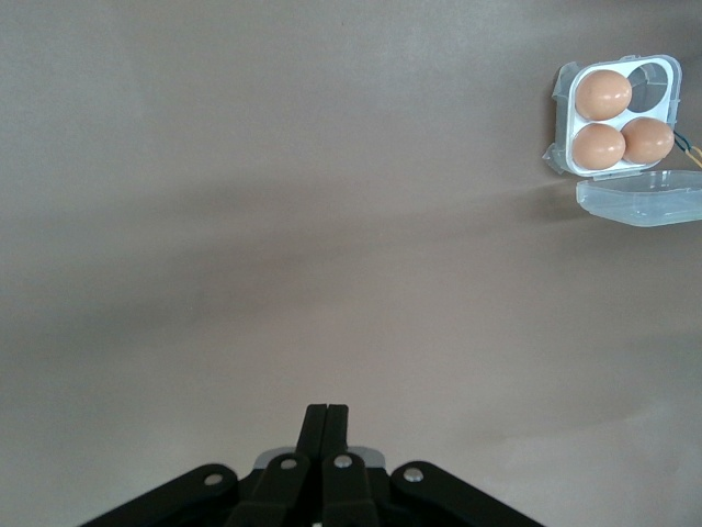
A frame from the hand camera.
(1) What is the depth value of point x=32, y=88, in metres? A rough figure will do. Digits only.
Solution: 0.37
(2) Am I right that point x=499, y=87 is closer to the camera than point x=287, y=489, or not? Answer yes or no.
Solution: No
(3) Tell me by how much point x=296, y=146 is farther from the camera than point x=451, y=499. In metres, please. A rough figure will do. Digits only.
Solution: 0.31
